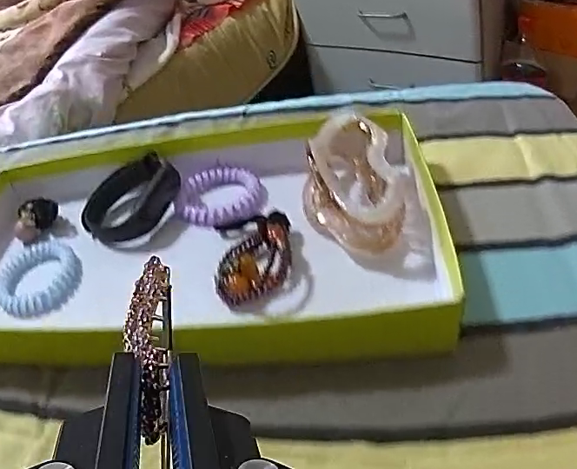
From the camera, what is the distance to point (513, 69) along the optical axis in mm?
997

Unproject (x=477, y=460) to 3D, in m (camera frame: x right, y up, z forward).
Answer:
(0.076, -0.083, 0.183)

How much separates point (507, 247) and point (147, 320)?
0.200 metres

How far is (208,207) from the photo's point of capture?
32.1cm

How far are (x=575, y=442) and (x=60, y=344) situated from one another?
227 millimetres

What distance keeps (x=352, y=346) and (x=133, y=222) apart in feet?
0.476

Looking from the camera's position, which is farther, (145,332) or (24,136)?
(24,136)

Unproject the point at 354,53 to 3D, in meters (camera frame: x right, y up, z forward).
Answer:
(0.147, 0.363, 1.049)

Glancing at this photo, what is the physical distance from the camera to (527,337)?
222 mm

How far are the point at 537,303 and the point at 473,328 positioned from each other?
0.120 ft

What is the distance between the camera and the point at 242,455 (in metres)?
0.084

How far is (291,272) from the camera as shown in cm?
26.9

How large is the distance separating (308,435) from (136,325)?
0.101 meters

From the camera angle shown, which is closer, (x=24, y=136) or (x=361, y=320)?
(x=361, y=320)

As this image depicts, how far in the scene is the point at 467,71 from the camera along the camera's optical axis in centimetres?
94.9

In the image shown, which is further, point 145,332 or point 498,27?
point 498,27

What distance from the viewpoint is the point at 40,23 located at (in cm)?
94.2

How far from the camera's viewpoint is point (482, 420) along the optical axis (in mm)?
196

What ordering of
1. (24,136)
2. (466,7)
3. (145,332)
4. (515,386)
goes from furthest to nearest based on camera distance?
(466,7), (24,136), (515,386), (145,332)

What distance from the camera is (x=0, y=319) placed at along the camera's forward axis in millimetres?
266

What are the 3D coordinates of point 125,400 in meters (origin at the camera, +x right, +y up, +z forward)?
(-0.030, -0.032, 0.094)

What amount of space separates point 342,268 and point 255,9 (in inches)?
34.23

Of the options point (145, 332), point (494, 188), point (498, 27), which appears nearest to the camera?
point (145, 332)
